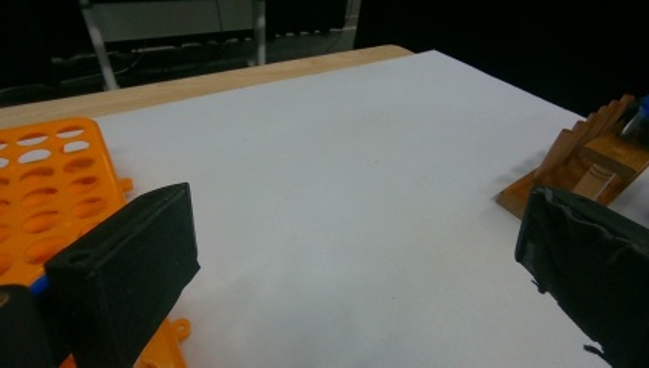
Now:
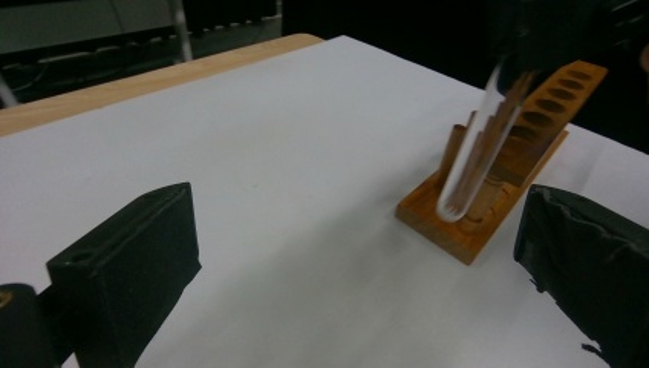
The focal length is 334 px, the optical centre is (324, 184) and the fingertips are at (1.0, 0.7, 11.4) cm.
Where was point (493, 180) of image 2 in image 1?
[602, 174]
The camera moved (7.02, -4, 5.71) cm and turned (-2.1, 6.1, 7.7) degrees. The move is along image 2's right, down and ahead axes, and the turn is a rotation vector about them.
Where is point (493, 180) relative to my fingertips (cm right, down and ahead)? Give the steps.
In image 1: (602, 174)
Lens distortion: small
With the camera's turn undone = (602, 174) rotated by (2.1, -6.1, -7.7) degrees = (543, 131)
Shift in x = 543 - 493 = 50 px
Pixels from centre = 543 - 324 = 219 px
Depth = (focal length * move right - pixels from centre * move ahead) / shift = (334 * 7.02 - 219 * 5.71) / 50 = (2344.68 - 1250.49) / 50 = 1094.19 / 50 = 21.9 cm
Right of the camera = (x - centre x) * depth / focal length = (493 - 324) * 21.9 / 334 = 11.1 cm
Down from the camera = (y - centre y) * depth / focal length = (180 - 184) * 21.9 / 334 = -0.3 cm
From the fingertips = (right, down, depth) - fingertips = (11.1, -0.3, 21.9) - (1.0, 0.7, 11.4) = (10.1, -1.0, 10.5) cm
If I closed now, would that point be between the fingertips? no
